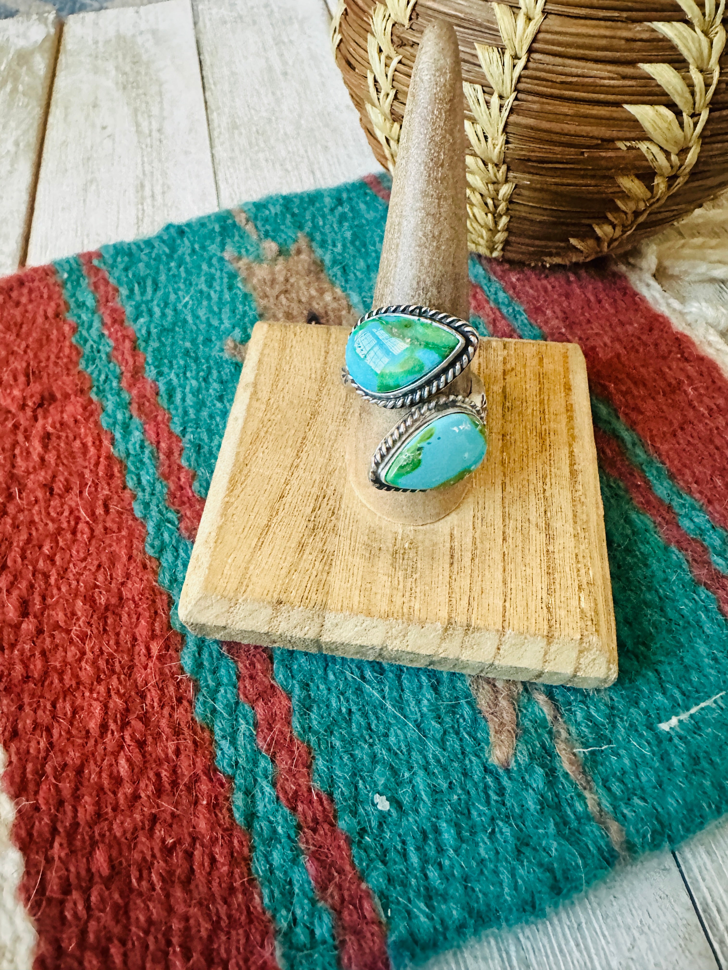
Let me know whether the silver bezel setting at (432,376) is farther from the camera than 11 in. No
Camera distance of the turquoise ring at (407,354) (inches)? Depth: 6.9 in.
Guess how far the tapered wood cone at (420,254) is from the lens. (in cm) 18.4 cm, roughly.
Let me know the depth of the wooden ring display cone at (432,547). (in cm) Around 20.0 cm.
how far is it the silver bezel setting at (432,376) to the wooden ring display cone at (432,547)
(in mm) Roughly 38 mm.
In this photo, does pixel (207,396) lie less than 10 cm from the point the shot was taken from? No
